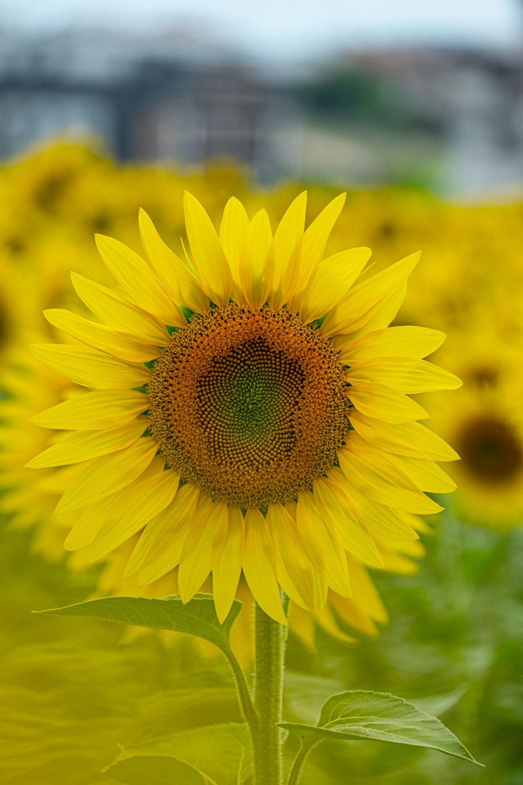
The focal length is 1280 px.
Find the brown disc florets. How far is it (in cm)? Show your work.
Location: (248, 405)
Endpoints: (190, 323), (310, 485)
Size in the image = sqrt((310 - 190)**2 + (485 - 323)**2) = 202 px
Physical size ~ 8.7 cm
Distance from the camera = focal length * physical size / size in the image = 1280 * 8.7 / 202 = 55.1 cm
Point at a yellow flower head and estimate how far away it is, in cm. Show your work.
Location: (246, 410)
Endpoints: (98, 246), (380, 557)
Size in the image = sqrt((380 - 98)**2 + (557 - 246)**2) = 420 px
Physical size ~ 17.8 cm
Distance from the camera = focal length * physical size / size in the image = 1280 * 17.8 / 420 = 54.2 cm
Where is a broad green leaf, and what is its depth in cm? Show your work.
Location: (161, 615)
Endpoints: (37, 612), (233, 623)
Size in the image = sqrt((233 - 37)**2 + (623 - 612)**2) = 196 px
Physical size ~ 8.1 cm
Distance from the camera = focal length * physical size / size in the image = 1280 * 8.1 / 196 = 52.9 cm
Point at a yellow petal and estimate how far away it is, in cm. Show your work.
Location: (90, 366)
Endpoints: (31, 348), (147, 381)
Size in the image = sqrt((147 - 31)**2 + (381 - 348)**2) = 121 px
Physical size ~ 5.1 cm
Distance from the camera = focal length * physical size / size in the image = 1280 * 5.1 / 121 = 54.0 cm
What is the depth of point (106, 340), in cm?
54.5
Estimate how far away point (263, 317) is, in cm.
54.9
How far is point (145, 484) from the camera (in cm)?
55.0
